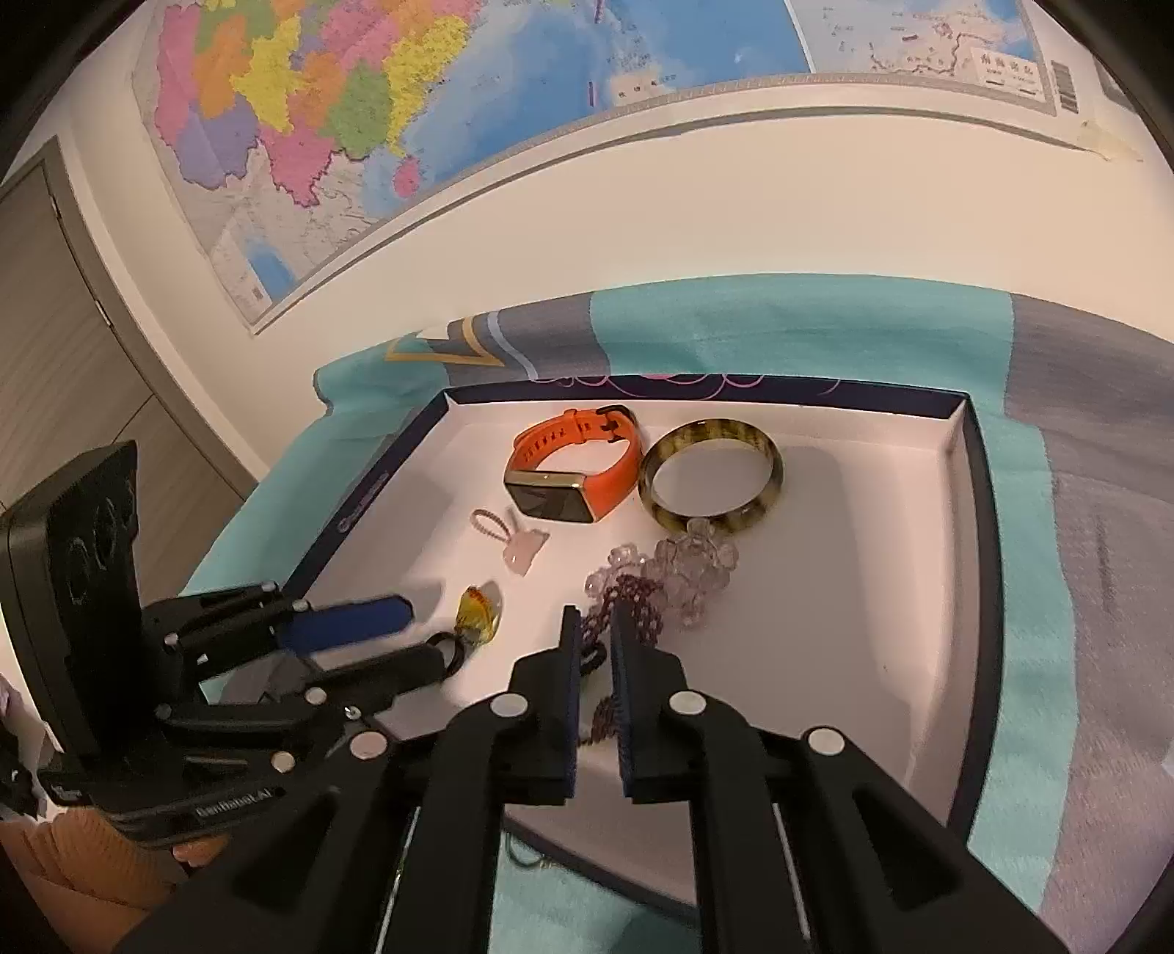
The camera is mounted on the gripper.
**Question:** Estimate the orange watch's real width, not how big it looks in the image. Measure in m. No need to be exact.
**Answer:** 0.06 metres

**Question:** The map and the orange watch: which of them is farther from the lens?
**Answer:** the map

